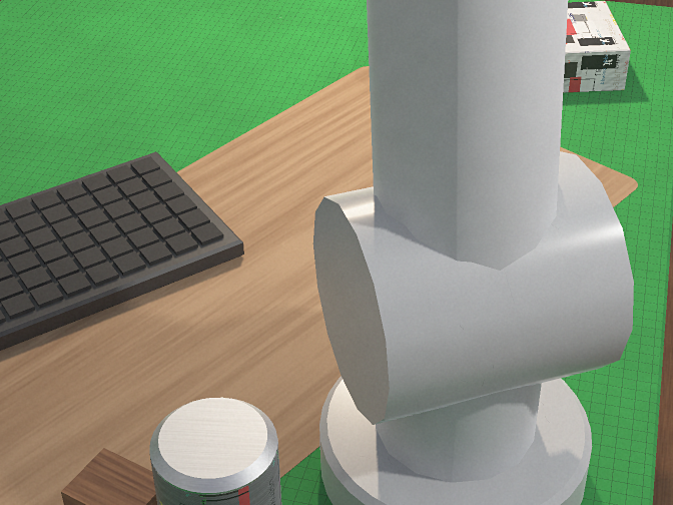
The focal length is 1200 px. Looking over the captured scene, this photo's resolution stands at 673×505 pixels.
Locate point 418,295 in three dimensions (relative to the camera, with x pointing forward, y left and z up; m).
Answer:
(0.512, -0.035, -0.018)

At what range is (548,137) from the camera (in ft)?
1.65

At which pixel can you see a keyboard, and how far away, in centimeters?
[25, 272], 76.5 centimeters

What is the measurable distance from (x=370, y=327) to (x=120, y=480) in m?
0.18

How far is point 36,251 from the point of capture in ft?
2.56

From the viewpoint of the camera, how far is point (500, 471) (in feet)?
1.98

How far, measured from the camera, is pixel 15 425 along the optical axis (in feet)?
2.23

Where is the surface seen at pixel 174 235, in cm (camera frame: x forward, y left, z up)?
(79.3, 10.8, 1.1)

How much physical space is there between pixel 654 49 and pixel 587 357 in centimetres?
53.1

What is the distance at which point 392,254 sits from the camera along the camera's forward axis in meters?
0.52

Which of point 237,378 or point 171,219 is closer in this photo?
point 237,378

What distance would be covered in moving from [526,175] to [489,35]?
68 mm

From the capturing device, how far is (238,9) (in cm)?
108.1

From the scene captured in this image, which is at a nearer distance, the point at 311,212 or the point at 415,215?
the point at 415,215

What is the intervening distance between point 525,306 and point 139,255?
0.33 metres

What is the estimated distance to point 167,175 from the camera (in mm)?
844

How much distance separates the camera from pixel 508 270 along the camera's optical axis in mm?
522

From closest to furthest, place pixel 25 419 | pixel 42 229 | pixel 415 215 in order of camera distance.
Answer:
1. pixel 415 215
2. pixel 25 419
3. pixel 42 229
